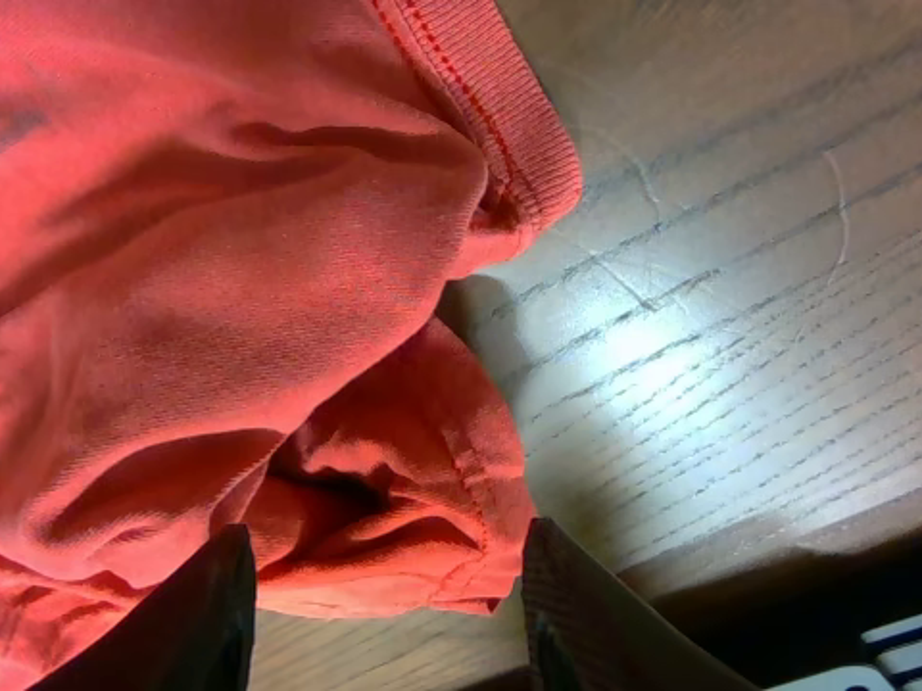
(1) After mirroring the image top-to-bottom, is the shirt near [123, 288] on the right or left side?
Solution: left
(2) Say the shirt near [123, 288] is blown leftward. Does it drift toward the edge or the middle of the image?
Solution: the edge
